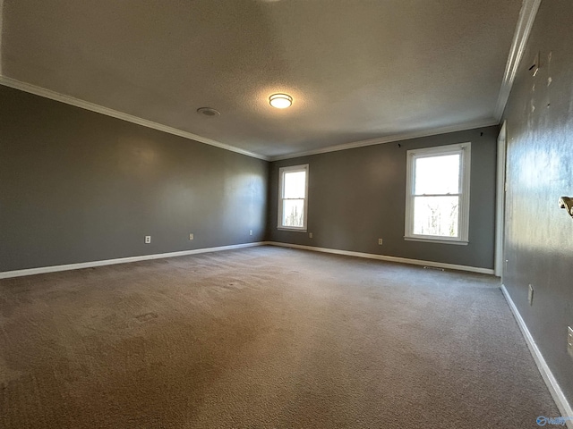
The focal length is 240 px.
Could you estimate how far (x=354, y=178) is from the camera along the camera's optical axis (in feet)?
17.6

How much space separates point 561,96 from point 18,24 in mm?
4005

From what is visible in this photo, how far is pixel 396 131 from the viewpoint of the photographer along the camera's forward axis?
4543mm

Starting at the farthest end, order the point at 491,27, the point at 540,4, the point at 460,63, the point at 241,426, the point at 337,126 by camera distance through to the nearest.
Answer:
the point at 337,126, the point at 460,63, the point at 491,27, the point at 540,4, the point at 241,426

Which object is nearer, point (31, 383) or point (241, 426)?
point (241, 426)

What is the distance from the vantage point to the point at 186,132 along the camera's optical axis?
4906 millimetres

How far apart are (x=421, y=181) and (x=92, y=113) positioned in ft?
18.6

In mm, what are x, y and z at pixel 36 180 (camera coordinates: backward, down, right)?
(-3250, -453, -3378)

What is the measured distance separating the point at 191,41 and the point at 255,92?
3.35 ft

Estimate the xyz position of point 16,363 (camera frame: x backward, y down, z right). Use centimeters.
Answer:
(-141, 87, -158)

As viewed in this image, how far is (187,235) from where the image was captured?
5043 mm

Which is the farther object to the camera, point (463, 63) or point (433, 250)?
point (433, 250)

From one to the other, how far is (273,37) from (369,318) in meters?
2.64

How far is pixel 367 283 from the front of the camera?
10.5 ft

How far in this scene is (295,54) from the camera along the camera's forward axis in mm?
2363

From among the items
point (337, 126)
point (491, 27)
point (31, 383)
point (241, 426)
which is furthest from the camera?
point (337, 126)

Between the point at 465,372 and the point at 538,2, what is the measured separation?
2.54m

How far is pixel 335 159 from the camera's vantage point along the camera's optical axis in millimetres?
5672

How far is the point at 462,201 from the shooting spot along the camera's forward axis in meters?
4.09

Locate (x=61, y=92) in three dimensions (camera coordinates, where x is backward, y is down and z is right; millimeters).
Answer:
(-3305, -1678, -3091)

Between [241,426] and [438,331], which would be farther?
[438,331]

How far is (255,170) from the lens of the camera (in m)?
6.53

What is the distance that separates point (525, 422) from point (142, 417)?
67.0 inches
